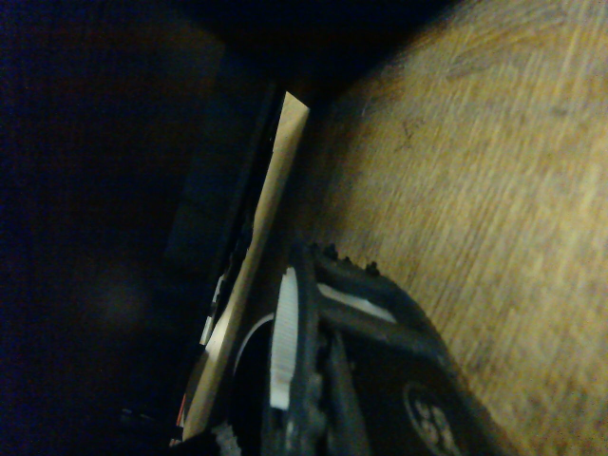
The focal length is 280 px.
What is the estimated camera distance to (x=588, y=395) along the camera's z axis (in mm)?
35

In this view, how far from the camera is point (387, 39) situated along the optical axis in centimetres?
14.1

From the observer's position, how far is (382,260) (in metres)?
0.089

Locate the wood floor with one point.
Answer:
(495, 189)

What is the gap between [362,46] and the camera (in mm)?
156

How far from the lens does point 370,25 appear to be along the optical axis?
0.140 meters

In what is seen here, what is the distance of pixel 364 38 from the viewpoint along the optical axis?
0.494ft

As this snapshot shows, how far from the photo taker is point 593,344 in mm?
37
